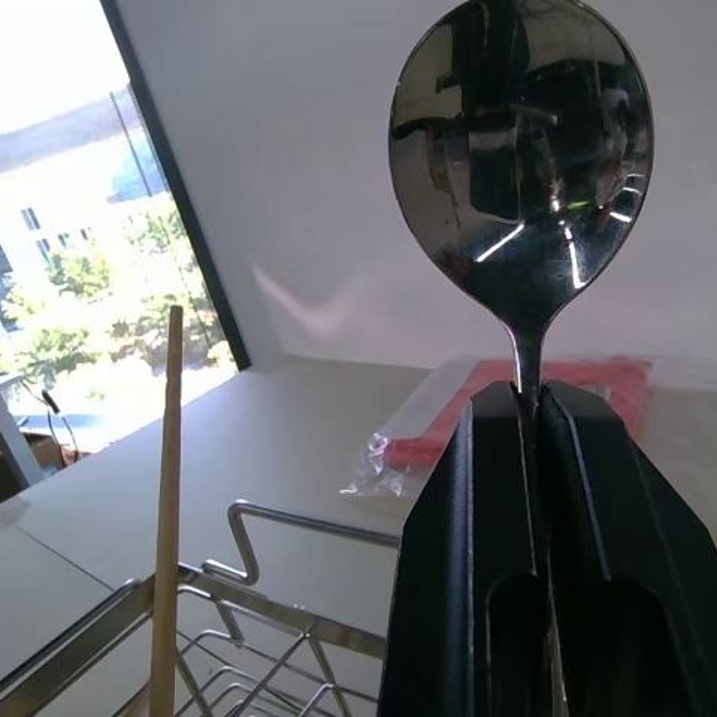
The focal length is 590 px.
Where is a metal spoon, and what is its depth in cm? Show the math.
Location: (522, 133)
Edge pixels: (390, 121), (621, 243)
Apparent size = sqrt((621 - 390)^2 + (243 - 121)^2) = 261 px
Physical size: about 4.8 cm
Depth = focal length * physical size / apparent size = 590 * 4.8 / 261 = 10.9 cm
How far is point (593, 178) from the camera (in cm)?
10.4
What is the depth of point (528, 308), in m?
0.10
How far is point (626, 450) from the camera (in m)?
0.07
